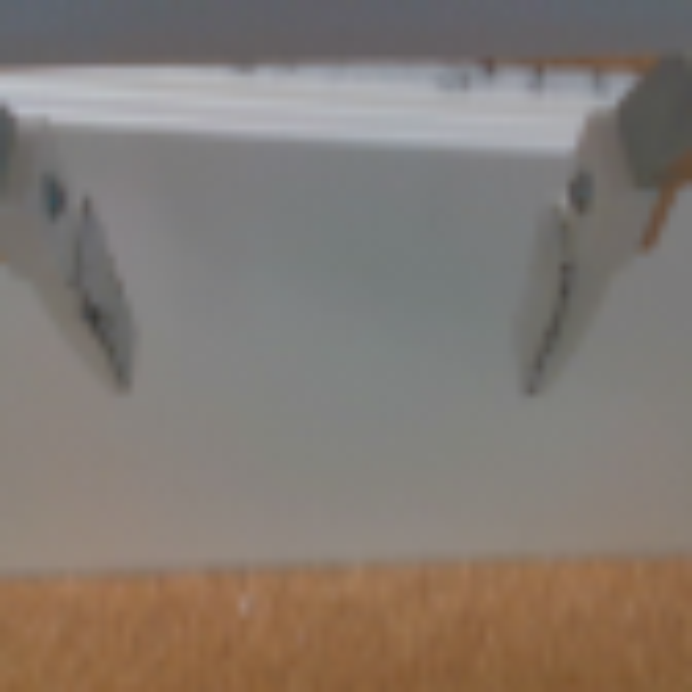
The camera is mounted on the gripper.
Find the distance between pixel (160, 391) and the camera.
35.4 cm
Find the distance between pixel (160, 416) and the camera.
36.5 cm
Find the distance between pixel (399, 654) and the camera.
42.0 cm
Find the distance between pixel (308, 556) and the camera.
44.4 cm
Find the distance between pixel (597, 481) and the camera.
43.7 cm
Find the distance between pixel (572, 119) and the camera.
31.9 cm
